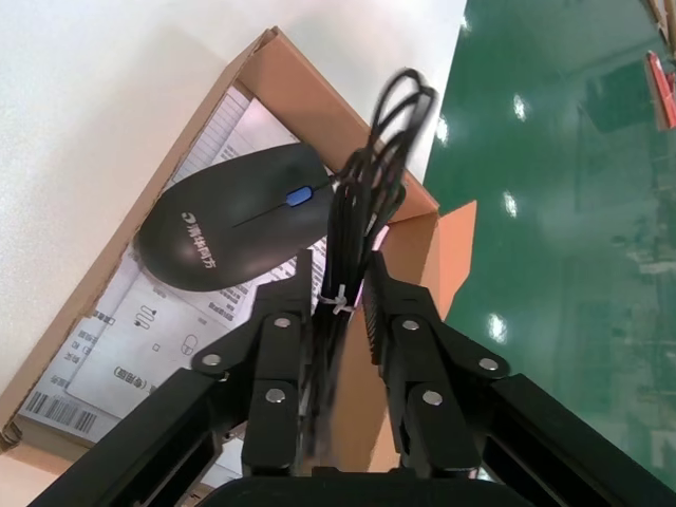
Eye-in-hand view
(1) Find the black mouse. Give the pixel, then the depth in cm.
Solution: [227, 217], 22 centimeters
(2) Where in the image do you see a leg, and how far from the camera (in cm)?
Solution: no leg visible
